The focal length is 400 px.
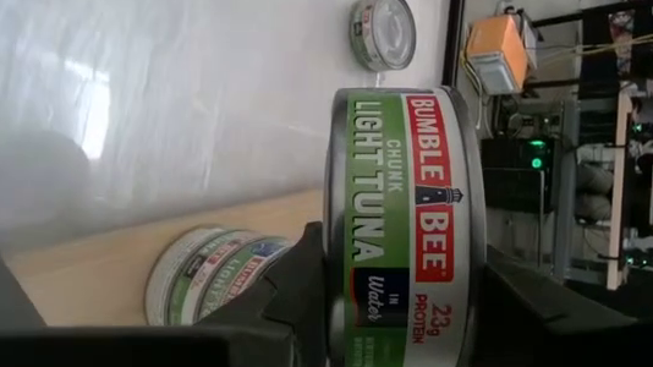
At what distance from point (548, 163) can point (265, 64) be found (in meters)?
2.628

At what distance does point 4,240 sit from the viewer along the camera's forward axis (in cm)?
23.4

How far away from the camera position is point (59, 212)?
25.2 centimetres

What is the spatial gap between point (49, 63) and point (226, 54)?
123 mm

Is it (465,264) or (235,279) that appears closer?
(465,264)

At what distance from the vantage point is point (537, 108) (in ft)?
9.386

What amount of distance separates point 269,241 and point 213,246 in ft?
0.106

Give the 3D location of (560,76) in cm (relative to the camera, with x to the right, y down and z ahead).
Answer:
(195.9, -89.5, 315.3)

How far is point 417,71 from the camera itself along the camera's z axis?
1.770 feet

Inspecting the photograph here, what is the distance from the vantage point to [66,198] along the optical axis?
255 millimetres

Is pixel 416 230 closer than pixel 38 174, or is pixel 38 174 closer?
pixel 416 230

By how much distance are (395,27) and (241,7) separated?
18.4 centimetres

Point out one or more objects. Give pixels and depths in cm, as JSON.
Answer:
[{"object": "label wall", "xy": [384, 200], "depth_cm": 8.1}, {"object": "green-labelled tuna tin", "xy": [402, 235], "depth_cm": 7.9}]

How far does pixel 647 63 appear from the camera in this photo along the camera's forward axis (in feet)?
7.865

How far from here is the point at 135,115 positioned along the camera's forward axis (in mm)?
280

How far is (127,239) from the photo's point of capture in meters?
0.237

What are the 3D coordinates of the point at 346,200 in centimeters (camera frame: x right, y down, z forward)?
(0.4, 0.3, 8.2)

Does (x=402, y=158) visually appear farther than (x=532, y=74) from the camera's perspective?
No
